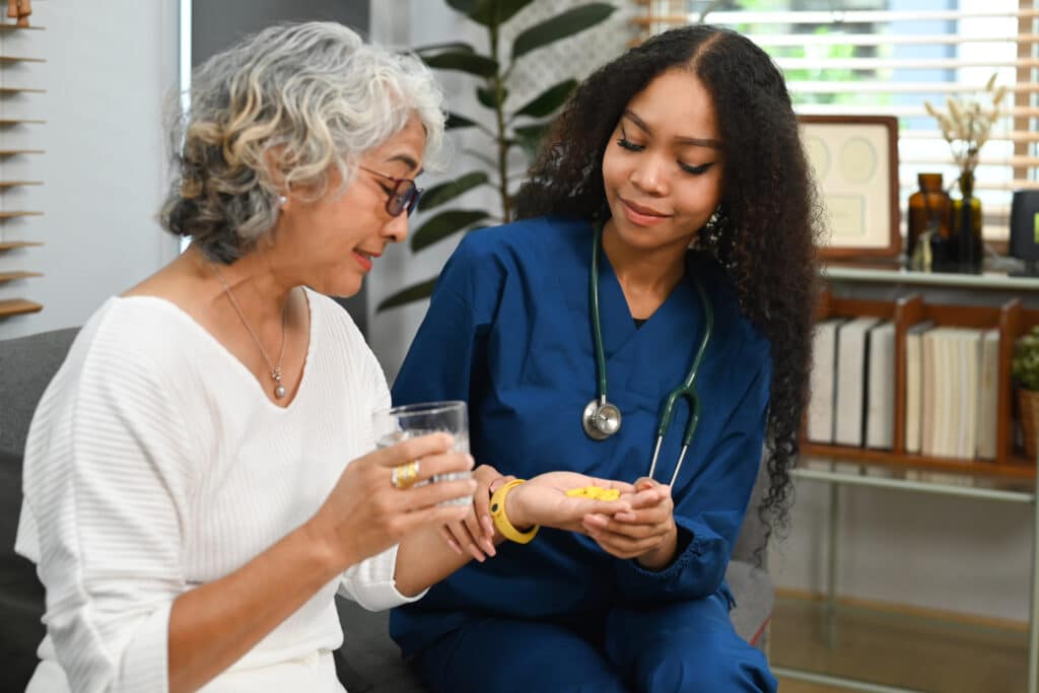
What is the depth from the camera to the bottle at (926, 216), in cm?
295.0
